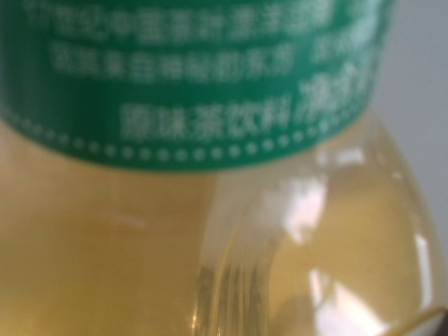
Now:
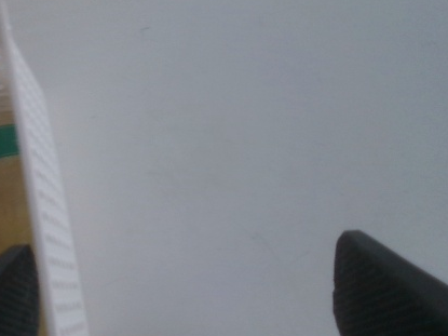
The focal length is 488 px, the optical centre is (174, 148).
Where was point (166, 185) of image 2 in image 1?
out of view
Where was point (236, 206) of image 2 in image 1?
out of view
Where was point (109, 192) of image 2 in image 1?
out of view
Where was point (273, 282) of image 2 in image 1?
out of view
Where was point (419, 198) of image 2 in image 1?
out of view
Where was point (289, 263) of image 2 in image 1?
out of view
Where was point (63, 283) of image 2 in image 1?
out of view
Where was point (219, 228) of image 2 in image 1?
out of view
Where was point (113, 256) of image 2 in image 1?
out of view
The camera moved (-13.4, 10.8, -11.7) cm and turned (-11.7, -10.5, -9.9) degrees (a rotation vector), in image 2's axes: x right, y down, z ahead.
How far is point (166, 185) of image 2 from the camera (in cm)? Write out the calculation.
In image 1: out of view, so can't triangulate
Estimated depth: about 43.1 cm
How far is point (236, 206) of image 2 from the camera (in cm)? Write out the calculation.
In image 1: out of view, so can't triangulate
Estimated depth: about 42.0 cm
